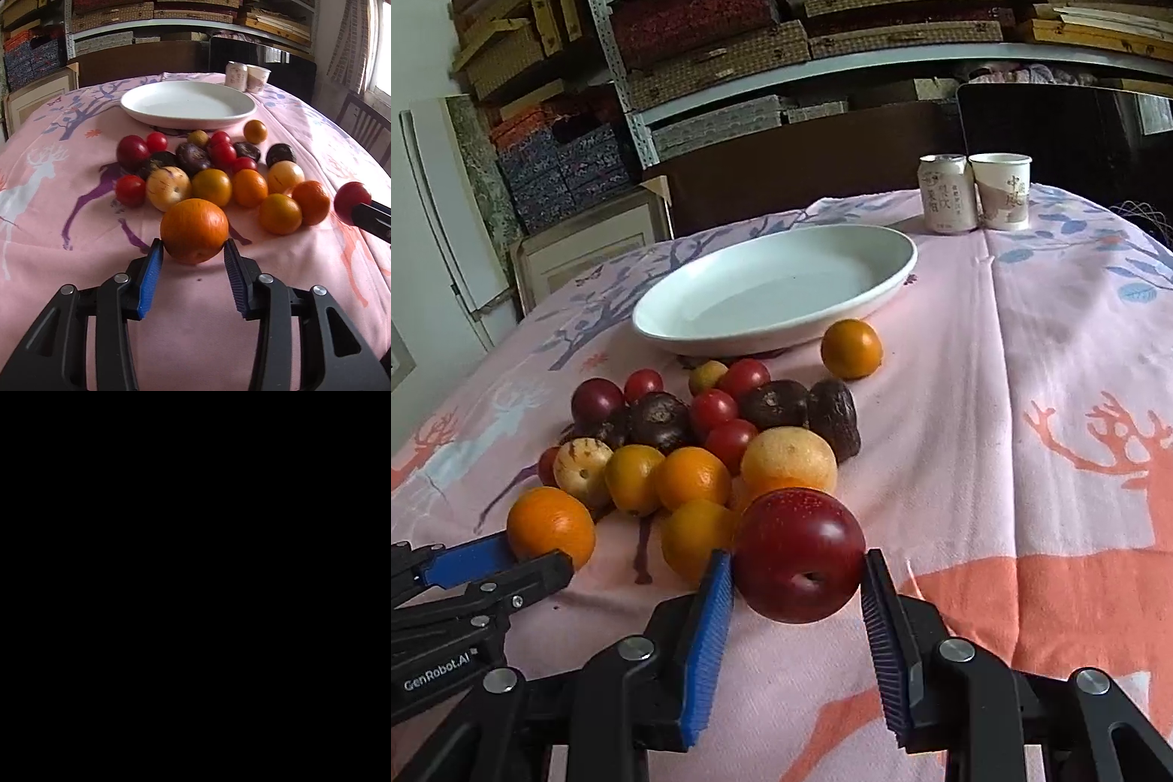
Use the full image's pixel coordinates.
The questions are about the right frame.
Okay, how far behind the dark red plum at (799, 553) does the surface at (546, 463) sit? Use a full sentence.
The camera's distance to the surface at (546, 463) is greater than its distance to the dark red plum at (799, 553) by 15.5cm.

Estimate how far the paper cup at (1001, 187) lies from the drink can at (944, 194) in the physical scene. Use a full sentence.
The 3D distance between the drink can at (944, 194) and the paper cup at (1001, 187) comes to 6.6cm.

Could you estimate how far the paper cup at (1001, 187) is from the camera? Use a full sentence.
The z-distance from the camera to the paper cup at (1001, 187) is 43.0cm.

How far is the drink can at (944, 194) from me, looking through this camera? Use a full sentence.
The drink can at (944, 194) appears at a camera distance of 45.9cm.

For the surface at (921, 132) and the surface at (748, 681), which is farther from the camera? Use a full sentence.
Between the surface at (921, 132) and the surface at (748, 681), the object deeper in the scene is the surface at (921, 132).

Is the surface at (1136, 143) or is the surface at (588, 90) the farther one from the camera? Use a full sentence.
In this photo, of the surface at (1136, 143) and the surface at (588, 90), the more distant one is the surface at (1136, 143).

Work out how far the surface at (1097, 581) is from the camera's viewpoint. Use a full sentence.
The surface at (1097, 581) has a depth from the camera of 13.4cm.

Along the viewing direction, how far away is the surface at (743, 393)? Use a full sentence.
The surface at (743, 393) lies at roughly 28.0cm from the camera.

